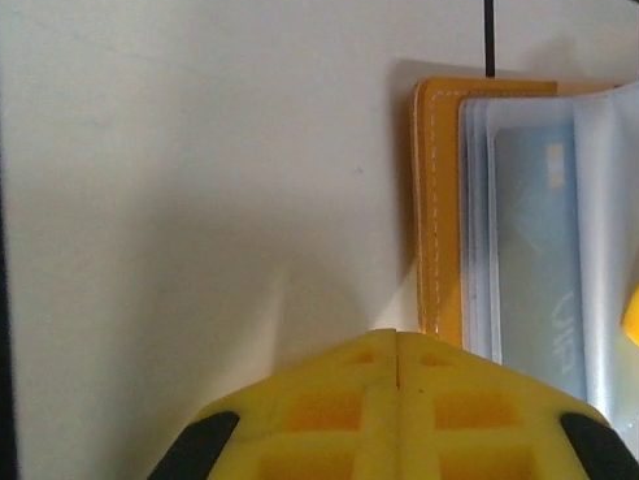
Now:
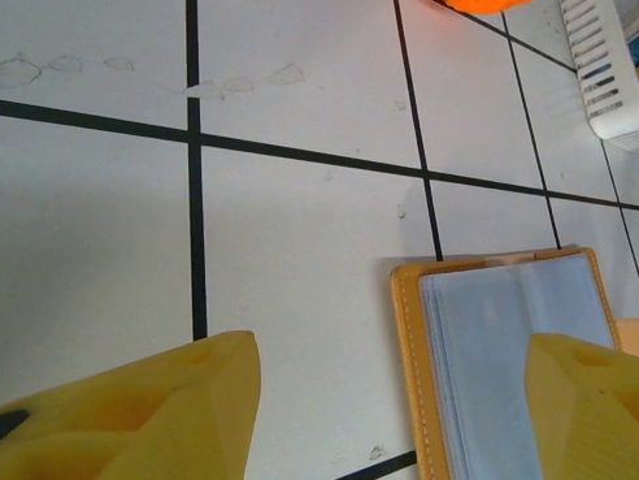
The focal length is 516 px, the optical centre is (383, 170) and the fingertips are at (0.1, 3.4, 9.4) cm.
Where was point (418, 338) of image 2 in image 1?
[446, 203]
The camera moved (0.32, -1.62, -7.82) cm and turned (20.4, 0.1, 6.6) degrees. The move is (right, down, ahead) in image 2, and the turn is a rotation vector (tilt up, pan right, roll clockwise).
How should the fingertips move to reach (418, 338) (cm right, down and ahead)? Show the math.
In image 1: (446, 203)
Lens distortion: small
Without the rotation = (446, 203) rotated by (-20.4, -0.1, -6.6) degrees = (466, 391)
Parallax in y = 391 - 338 = 53 px
Pixels from centre = 391 - 170 = 221 px
Depth = (focal length * move down - pixels from centre * move ahead) / parallax = (516 * (-1.62) - 221 * (-7.82)) / 53 = (-835.92 - (-1728.22)) / 53 = 892.3 / 53 = 16.8 cm
Right of the camera = (x - centre x) * depth / focal length = (418 - 383) * 16.8 / 516 = 1.1 cm
Down from the camera = (y - centre y) * depth / focal length = (338 - 170) * 16.8 / 516 = 5.5 cm
Offset = (right, down, depth) - fingertips = (1.1, 5.5, 16.8) - (0.1, 3.4, 9.4) = (1.0, 2.1, 7.4) cm
Between the fingers? no
